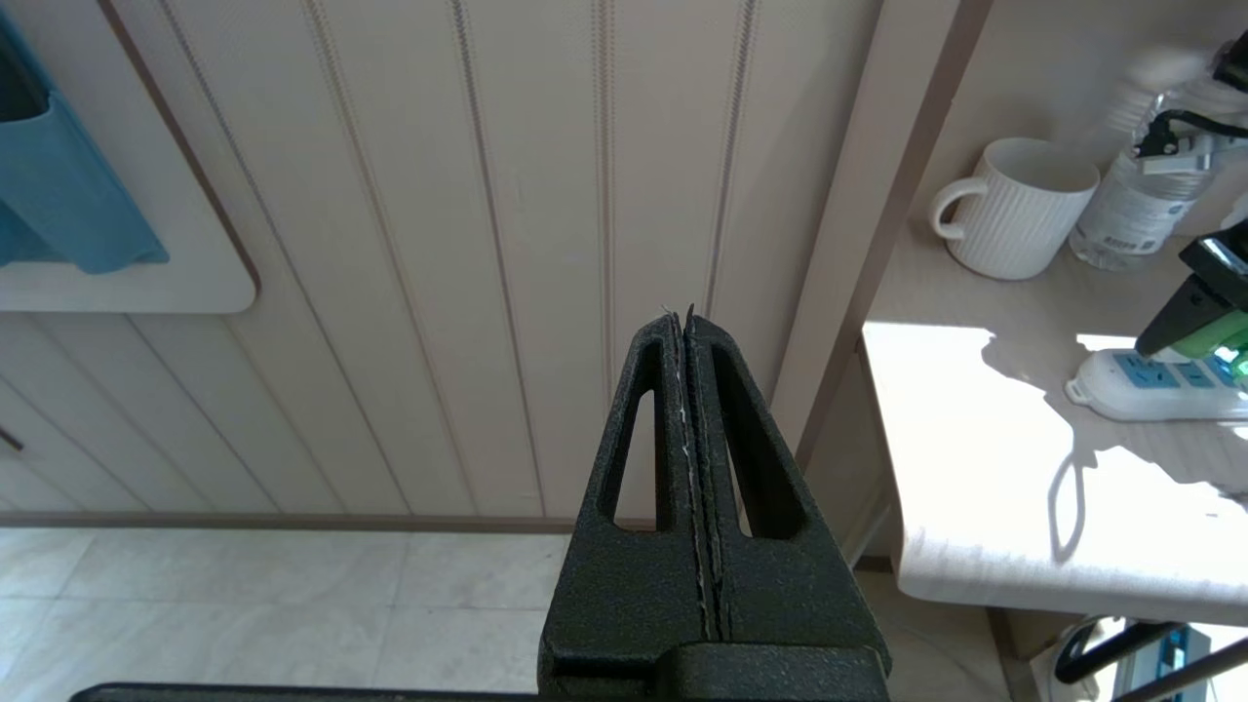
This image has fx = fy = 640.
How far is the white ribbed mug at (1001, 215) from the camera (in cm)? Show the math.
Physical size ≈ 11.9 cm
Edge pixels: (969, 267), (1047, 142)
Apparent size = √((1047 − 969)² + (267 − 142)²) = 147 px
Distance = focal length × physical size ÷ apparent size = 640 × 11.9 ÷ 147 = 51.8 cm
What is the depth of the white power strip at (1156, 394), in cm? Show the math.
Physical size ≈ 4.3 cm
Edge pixels: (1156, 361), (1156, 420)
Apparent size = 420 − 361 = 59 px
Distance = focal length × physical size ÷ apparent size = 640 × 4.3 ÷ 59 = 46.6 cm
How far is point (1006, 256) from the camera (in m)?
0.532
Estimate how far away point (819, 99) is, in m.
0.559
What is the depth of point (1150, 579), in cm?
38.5
